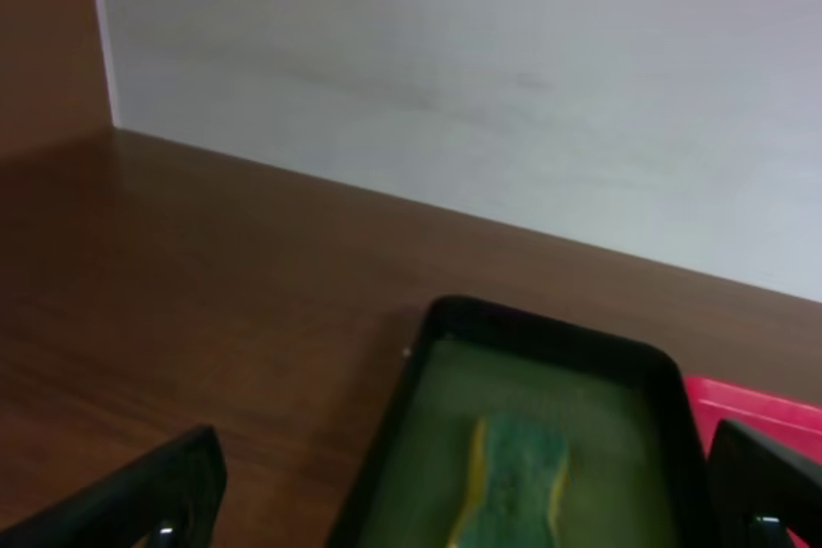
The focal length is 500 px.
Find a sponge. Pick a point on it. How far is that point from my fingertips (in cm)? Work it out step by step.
Where the fingertips would meet: at (465, 449), depth ~ 9.5 cm
Sponge: at (518, 454), depth ~ 27.8 cm
Ahead = object depth - fingertip depth = 27.8 - 9.5 = 18.3 cm
Right of the fingertips ~ 2.8 cm
Down from the fingertips ~ 6.7 cm
Distance = sqrt(ahead**2 + right**2 + down**2) = sqrt(18.3**2 + 2.8**2 + 6.7**2) = 19.7 cm
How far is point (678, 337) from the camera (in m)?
0.48
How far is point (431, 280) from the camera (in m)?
0.48
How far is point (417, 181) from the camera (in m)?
0.64
